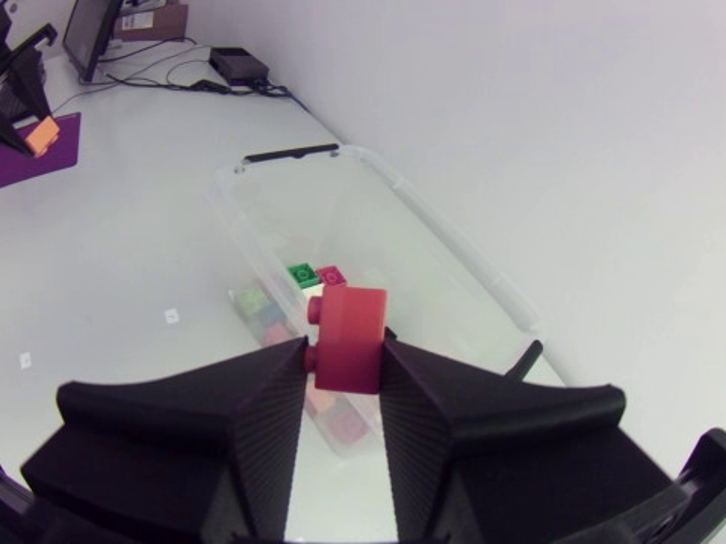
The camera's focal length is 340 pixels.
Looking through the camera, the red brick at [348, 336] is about 0.100 m away.
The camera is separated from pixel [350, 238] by 0.406 m.
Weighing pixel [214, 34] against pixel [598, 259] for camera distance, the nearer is pixel [598, 259].
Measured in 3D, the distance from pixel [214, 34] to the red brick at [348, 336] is 1.675 m.
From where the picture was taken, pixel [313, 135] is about 0.731 m away.
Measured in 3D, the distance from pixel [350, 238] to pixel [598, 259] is 0.358 m.
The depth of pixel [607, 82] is 0.321 m.
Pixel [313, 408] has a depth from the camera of 0.313 m.
